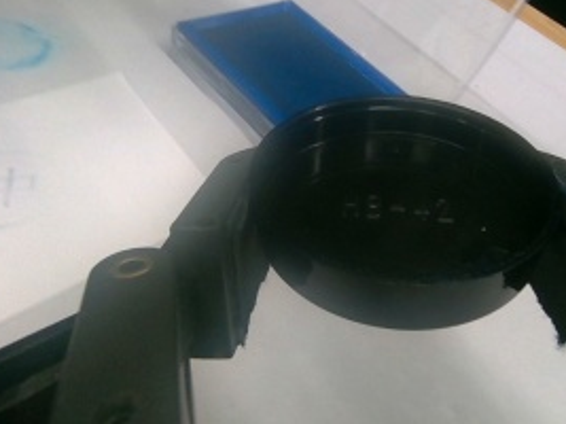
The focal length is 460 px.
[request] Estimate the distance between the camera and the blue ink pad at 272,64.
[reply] That's 10.2 inches.
